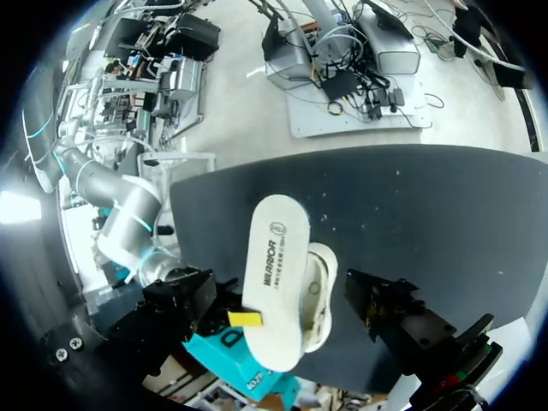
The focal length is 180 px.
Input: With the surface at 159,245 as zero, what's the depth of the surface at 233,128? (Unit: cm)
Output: about 96.0 centimetres
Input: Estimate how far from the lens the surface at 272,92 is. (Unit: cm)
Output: about 105.9 centimetres
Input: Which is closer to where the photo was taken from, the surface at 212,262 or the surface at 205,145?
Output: the surface at 212,262
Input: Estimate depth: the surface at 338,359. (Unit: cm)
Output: about 32.7 centimetres
